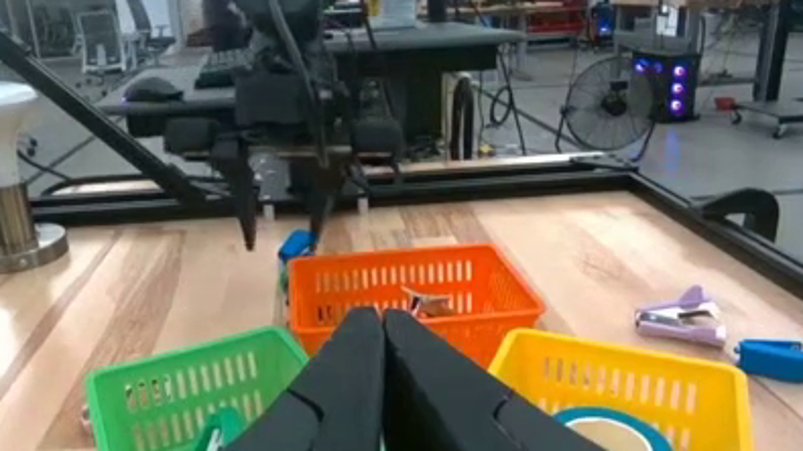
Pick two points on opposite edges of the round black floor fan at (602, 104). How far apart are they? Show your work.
Actual size ≈ 45.5 cm
Opposite edges: (566, 100), (650, 111)
Apparent size = √((650 − 566)² + (111 − 100)²) = 85 px
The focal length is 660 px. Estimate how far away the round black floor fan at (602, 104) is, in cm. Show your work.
Distance = focal length × actual size ÷ apparent size = 660 × 45.5 ÷ 85 = 353.3 cm
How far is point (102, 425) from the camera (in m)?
0.315
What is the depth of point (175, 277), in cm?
60.7
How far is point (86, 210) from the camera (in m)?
0.765
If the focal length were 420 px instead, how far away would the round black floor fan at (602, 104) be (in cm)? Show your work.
Distance = focal length × actual size ÷ apparent size = 420 × 45.5 ÷ 85 = 224.8 cm
